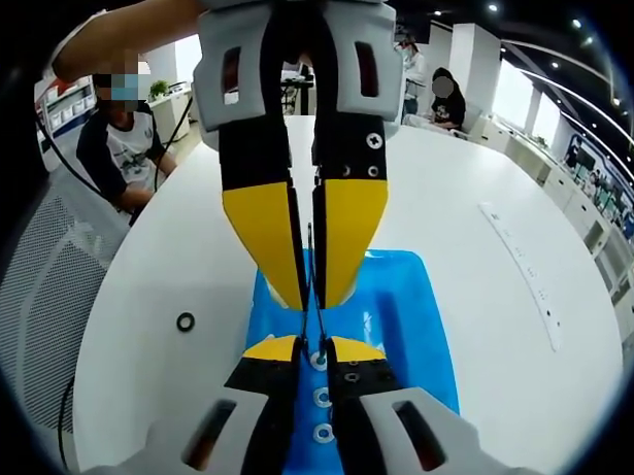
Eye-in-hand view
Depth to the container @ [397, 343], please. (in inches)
6.1in

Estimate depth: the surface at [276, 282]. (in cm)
7.7cm

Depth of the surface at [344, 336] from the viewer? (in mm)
162mm

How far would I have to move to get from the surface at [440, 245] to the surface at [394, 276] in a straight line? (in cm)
11.5cm

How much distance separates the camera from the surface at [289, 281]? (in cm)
7.7cm

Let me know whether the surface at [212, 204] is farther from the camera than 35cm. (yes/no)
no

